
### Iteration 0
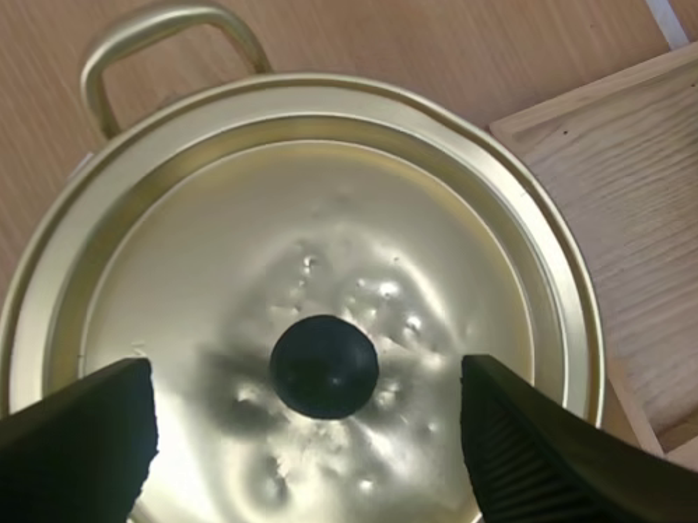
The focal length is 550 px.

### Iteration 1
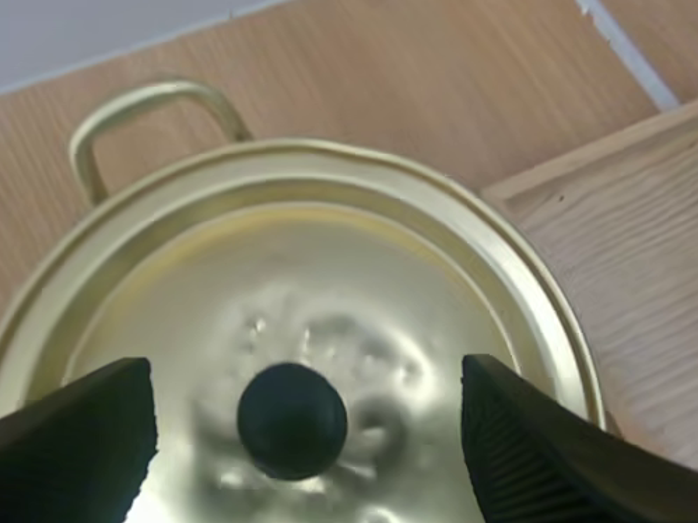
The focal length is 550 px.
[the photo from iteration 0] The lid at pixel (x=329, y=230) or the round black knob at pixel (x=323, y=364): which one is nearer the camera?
Weighing the lid at pixel (x=329, y=230) against the round black knob at pixel (x=323, y=364) for camera distance, the nearer is the round black knob.

